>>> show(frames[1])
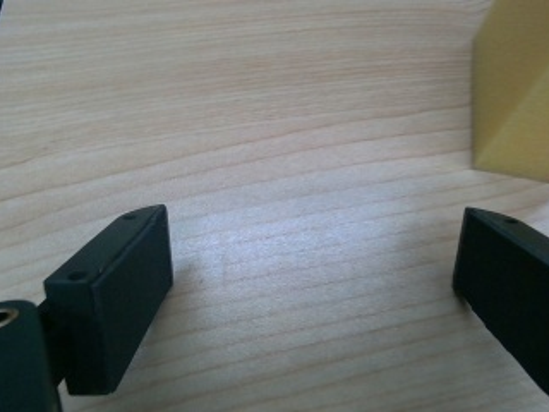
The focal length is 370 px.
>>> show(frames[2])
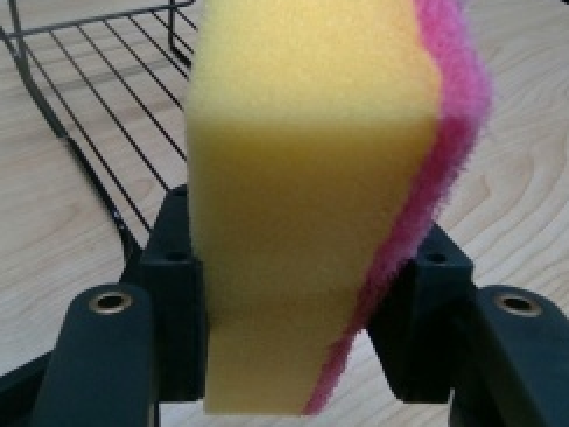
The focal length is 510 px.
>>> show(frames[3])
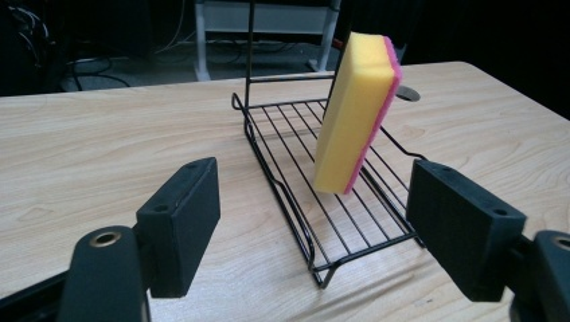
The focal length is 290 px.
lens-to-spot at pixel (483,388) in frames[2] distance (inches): 2.9
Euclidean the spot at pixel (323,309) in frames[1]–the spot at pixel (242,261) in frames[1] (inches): 1.0
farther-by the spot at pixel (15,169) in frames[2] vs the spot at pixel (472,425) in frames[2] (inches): 7.2
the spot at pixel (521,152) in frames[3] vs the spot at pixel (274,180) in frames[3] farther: spot at pixel (521,152) in frames[3]
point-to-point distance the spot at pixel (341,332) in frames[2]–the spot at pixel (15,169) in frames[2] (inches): 9.4
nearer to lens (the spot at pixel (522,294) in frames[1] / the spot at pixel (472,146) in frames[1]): spot at pixel (522,294) in frames[1]
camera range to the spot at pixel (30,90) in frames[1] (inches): 5.5
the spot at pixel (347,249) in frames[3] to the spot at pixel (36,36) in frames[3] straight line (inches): 65.7
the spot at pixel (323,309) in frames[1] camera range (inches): 3.9
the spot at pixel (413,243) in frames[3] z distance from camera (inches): 10.3
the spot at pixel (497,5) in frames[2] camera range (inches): 20.6
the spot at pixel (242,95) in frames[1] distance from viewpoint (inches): 5.4
